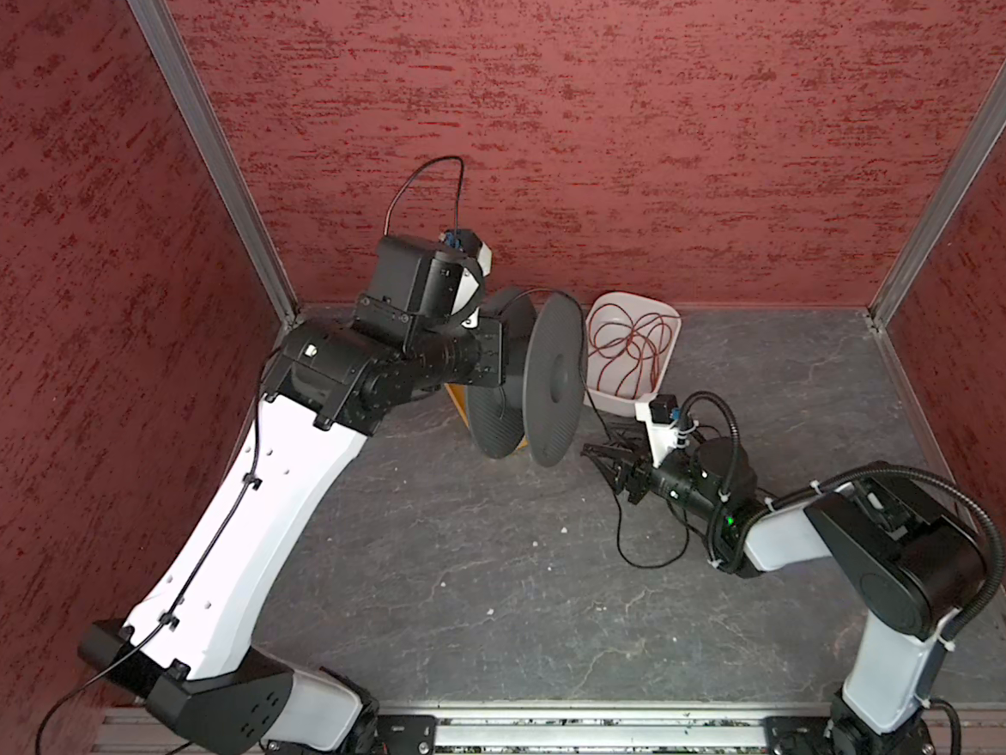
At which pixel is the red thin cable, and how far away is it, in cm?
(642, 336), 117.8 cm
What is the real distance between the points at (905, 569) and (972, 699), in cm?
47.9
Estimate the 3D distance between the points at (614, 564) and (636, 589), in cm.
4.8
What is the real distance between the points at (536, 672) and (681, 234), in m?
0.753
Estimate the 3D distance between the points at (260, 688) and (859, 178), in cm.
108.1
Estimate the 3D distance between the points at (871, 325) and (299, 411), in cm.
116.0
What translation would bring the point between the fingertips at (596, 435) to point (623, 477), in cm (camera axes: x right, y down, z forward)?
3.2, 4.9, -6.8
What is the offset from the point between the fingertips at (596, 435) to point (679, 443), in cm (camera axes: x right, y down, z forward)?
10.3, 0.2, -8.1
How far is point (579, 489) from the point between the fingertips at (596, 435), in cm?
14.6
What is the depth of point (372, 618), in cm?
86.5
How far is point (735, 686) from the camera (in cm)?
80.9
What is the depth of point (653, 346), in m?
1.176
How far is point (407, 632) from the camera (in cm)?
85.1
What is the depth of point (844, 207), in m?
1.086
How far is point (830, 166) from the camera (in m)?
1.018
